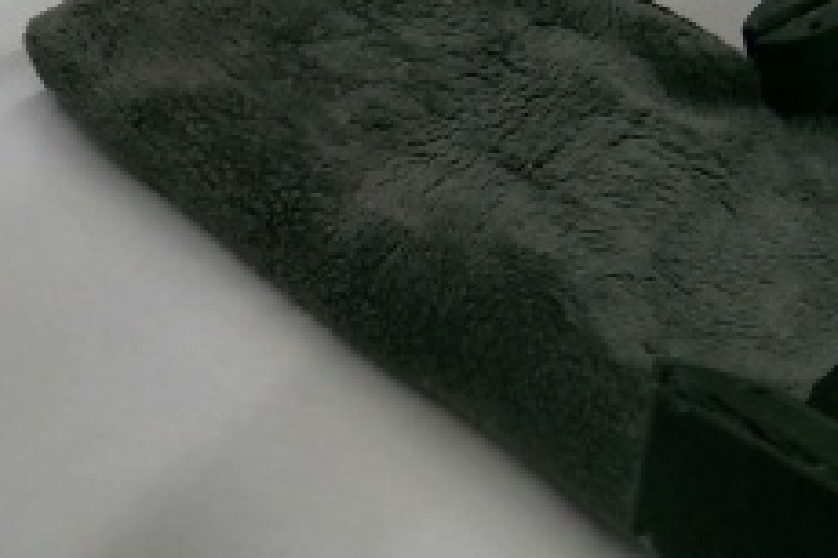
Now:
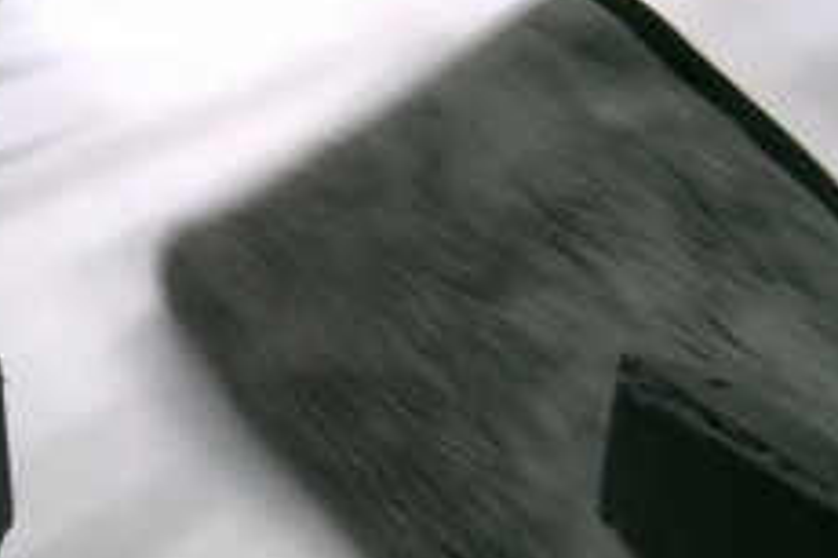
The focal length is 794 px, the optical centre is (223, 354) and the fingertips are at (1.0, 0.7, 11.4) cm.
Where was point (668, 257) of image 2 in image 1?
[453, 15]
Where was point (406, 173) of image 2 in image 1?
out of view
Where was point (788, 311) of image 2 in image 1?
[559, 42]
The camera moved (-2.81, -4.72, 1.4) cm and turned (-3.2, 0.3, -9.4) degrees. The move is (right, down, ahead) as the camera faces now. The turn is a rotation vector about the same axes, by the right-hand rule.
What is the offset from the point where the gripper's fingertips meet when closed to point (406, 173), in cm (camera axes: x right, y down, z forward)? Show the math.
Match in image 1: out of view, so can't triangulate
Depth ≈ 17.6 cm
Right of the camera = (x − centre x) × depth ÷ focal length = (406 − 223) × 17.6 ÷ 794 = 4.1 cm
Down from the camera = (y − centre y) × depth ÷ focal length = (173 − 354) × 17.6 ÷ 794 = -4.0 cm
Offset = (right, down, depth) − fingertips = (4.1, -4.0, 17.6) − (1.0, 0.7, 11.4) = (3.1, -4.7, 6.2) cm
Would the fingertips close on that exact spot? no
